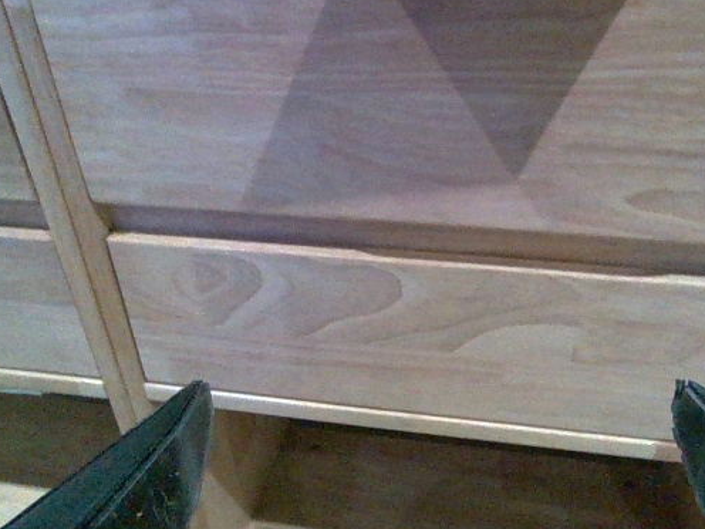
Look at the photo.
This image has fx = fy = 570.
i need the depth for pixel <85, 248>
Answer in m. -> 0.424
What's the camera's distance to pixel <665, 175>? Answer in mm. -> 300
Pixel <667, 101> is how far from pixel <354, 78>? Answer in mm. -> 166
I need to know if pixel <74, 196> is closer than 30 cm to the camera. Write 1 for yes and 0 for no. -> 0
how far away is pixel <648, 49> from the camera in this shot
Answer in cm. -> 27.3
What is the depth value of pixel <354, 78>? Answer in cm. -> 31.4
